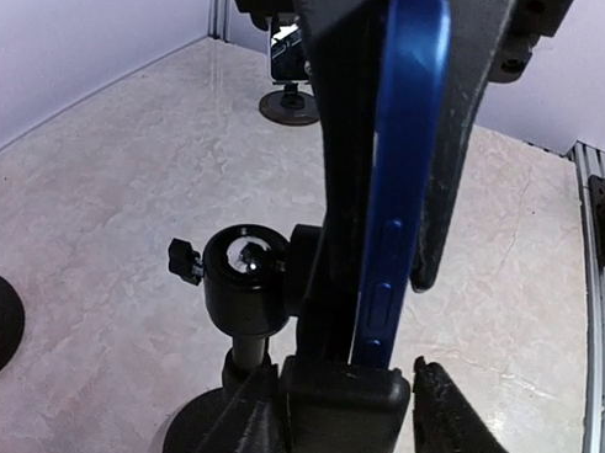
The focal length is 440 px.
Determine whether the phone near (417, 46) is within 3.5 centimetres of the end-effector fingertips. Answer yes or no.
no
